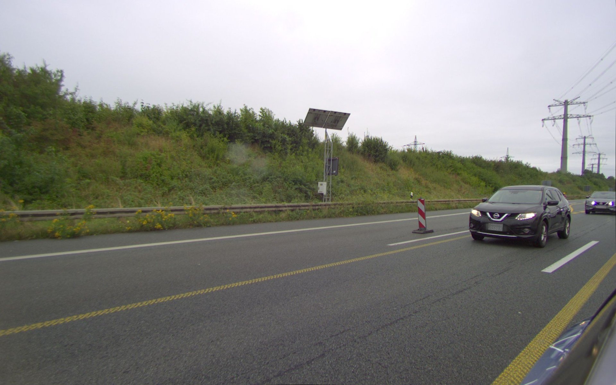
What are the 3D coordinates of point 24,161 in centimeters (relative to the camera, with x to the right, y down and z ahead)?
(-1128, -106, 1287)

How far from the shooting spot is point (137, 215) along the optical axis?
10.8 m

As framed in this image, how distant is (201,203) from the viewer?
1346 cm

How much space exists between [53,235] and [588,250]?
1450 cm

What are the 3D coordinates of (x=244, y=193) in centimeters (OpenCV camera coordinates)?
(-333, 28, 1791)

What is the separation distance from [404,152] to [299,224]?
31896mm

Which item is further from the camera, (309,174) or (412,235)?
(309,174)

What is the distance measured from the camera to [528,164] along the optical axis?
252ft

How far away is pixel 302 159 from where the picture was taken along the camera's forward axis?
90.0 feet

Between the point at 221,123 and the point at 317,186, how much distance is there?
27.3 ft

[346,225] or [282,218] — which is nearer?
[346,225]

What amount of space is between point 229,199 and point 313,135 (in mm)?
16677

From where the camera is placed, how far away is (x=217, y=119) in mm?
23001

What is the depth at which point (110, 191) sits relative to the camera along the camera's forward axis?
1444 centimetres

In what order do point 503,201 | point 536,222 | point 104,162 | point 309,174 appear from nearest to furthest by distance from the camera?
point 536,222 → point 503,201 → point 104,162 → point 309,174

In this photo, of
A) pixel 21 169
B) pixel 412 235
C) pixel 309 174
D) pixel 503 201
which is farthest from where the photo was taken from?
pixel 309 174

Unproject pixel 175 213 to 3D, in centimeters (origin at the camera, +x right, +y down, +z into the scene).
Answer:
(-490, 89, 1212)

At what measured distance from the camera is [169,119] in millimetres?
21518

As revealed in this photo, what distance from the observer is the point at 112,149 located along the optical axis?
17.6 meters

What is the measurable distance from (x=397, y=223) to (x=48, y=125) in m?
16.9

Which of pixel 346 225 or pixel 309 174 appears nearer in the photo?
pixel 346 225

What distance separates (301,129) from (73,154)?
1863 centimetres

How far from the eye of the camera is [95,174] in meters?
14.9
